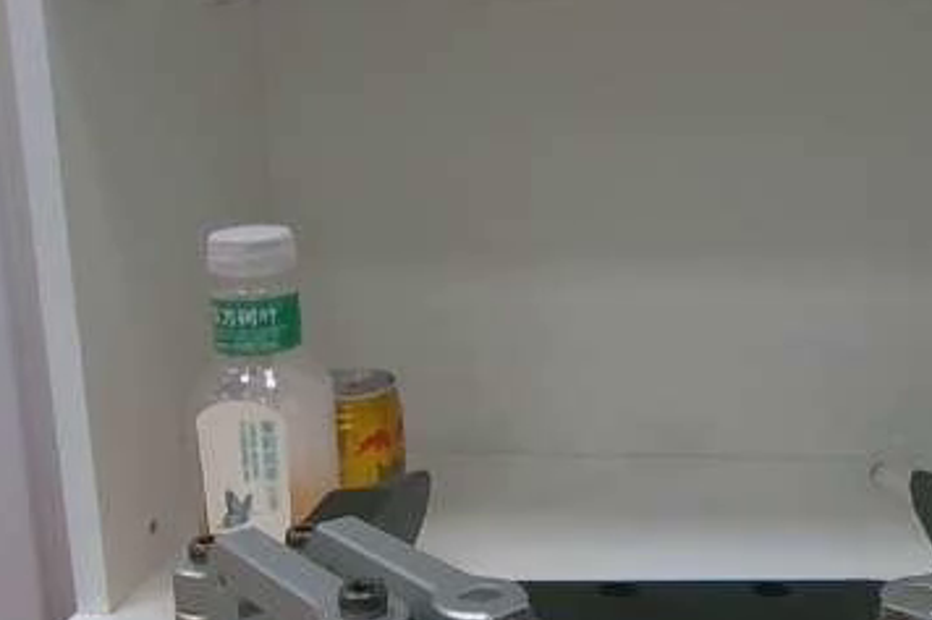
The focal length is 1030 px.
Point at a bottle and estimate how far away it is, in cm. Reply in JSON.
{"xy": [263, 409], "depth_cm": 48.1}
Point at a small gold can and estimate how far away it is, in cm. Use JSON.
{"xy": [367, 396], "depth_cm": 61.4}
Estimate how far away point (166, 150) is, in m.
0.591
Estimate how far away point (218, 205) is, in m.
0.658
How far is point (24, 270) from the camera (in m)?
0.769
